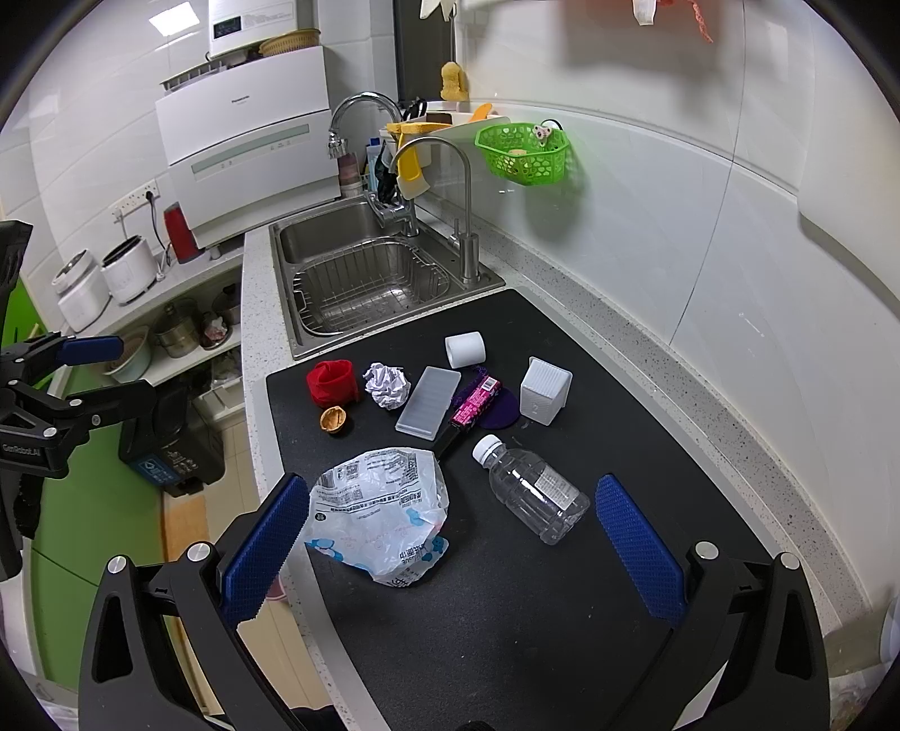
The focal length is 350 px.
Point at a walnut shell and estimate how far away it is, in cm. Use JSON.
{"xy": [336, 420], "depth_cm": 41.3}
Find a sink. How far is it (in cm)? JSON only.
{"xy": [360, 281], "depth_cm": 82.6}
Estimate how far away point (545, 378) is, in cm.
36.5
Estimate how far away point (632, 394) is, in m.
0.435
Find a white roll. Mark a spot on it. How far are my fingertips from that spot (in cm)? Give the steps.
Where the fingertips would meet: at (456, 476), depth ≈ 12.9 cm
White roll: at (466, 349), depth ≈ 45.0 cm
Ahead = object depth − fingertip depth = 45.0 − 12.9 = 32.1 cm
Right of the fingertips ≈ 1.4 cm
Down from the fingertips ≈ -7.9 cm
Straight-line distance = √(ahead² + right² + down²) = √(32.1² + 1.4² + (-7.9)²) = 33.1 cm
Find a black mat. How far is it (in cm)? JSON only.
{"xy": [507, 608], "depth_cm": 26.8}
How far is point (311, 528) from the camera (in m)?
0.270
